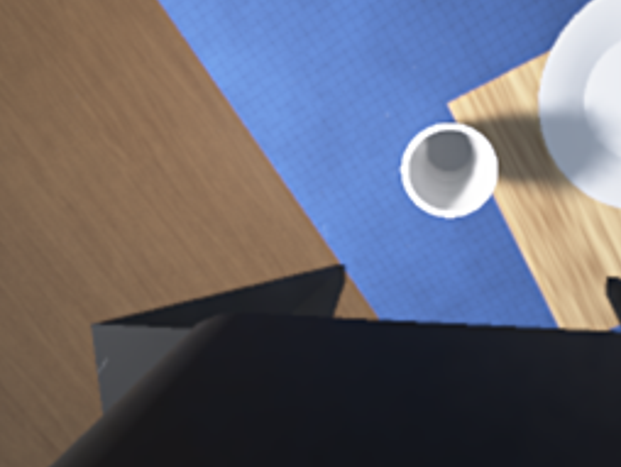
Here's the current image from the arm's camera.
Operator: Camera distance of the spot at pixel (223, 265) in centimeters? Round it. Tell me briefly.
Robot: It's roughly 149 centimeters from the lens.
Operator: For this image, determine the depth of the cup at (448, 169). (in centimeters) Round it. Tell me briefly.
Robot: Around 39 centimeters.
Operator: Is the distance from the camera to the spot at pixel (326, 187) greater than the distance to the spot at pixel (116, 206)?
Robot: no
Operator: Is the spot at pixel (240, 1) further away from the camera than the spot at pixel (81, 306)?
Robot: no
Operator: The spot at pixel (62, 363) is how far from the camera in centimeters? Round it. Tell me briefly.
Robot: The spot at pixel (62, 363) sits about 179 centimeters away.
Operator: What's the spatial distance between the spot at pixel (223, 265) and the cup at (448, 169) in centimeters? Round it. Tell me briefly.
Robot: 116 centimeters or so.
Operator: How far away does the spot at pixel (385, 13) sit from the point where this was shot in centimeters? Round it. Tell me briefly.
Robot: About 37 centimeters from the camera.
